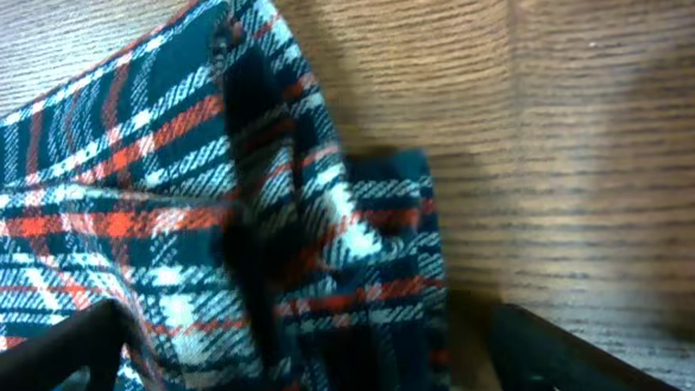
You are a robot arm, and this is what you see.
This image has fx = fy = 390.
up/down in my cam frame to face the plaid garment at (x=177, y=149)
Up, as the camera sees it.
Which way is the plaid garment from the fingertips, left or right, and how far?
Around 3.0 cm left.
Tell me the along-axis distance from the gripper's tips to the plaid garment.
Approximately 0.7 cm.
